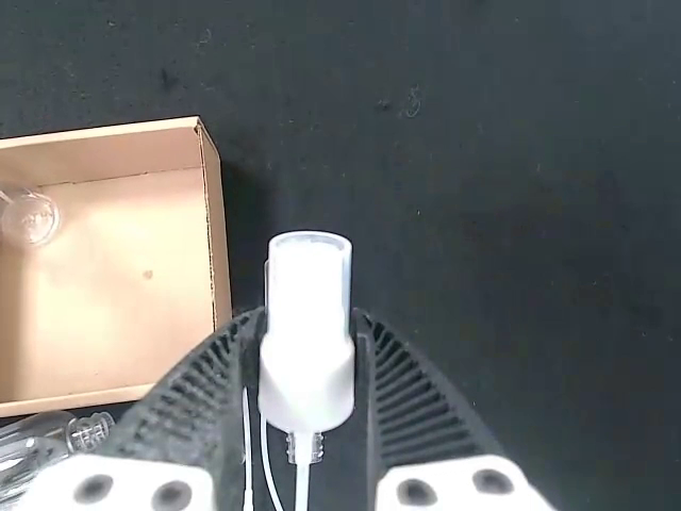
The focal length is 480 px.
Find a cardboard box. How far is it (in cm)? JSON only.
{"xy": [108, 303], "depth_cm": 30.5}
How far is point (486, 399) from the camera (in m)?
0.282
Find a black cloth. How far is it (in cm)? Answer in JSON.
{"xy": [487, 143], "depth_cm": 31.9}
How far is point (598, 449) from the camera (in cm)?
27.4
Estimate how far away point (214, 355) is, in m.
0.109
